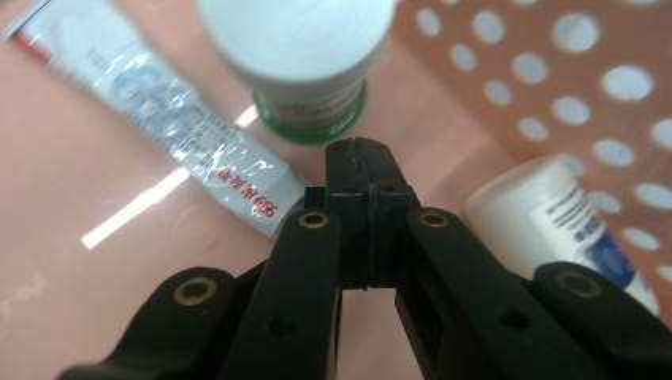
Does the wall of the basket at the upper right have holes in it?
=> Yes, the wall has rows of round holes.
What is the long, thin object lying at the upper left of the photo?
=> It is a squeezable tube with printed writing on it.
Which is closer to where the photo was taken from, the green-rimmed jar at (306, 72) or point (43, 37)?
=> the green-rimmed jar at (306, 72)
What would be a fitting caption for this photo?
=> Black gripper above toiletry-like containers in a basket
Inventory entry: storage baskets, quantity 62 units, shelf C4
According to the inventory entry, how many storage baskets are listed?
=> 62 units
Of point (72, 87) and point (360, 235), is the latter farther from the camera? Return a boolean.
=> false
